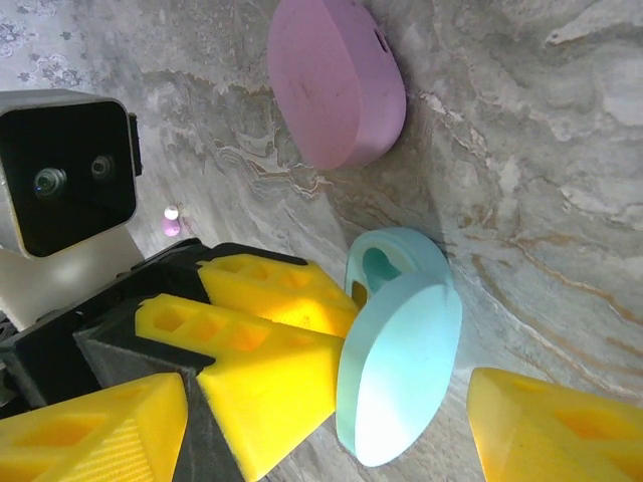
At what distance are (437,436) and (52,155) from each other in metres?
0.16

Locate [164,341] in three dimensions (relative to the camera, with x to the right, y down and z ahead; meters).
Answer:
(-0.041, 0.026, 0.102)

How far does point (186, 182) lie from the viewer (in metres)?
0.33

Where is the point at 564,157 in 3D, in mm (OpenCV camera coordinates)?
(58, -20, 94)

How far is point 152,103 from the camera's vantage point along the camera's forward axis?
1.152 ft

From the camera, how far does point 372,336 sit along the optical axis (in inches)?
3.62

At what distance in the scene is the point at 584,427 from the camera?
0.07 m

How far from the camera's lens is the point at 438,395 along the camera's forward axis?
4.62 inches

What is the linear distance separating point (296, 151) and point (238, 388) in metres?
0.12

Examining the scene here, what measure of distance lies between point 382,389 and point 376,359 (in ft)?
0.03

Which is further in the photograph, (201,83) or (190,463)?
(201,83)

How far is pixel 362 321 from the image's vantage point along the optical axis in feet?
0.31

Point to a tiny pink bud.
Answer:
(171,223)

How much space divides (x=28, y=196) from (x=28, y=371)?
48mm

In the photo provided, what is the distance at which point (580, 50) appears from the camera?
87mm

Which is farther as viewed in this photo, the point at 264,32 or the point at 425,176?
the point at 264,32

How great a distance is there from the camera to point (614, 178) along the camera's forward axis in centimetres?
8.7
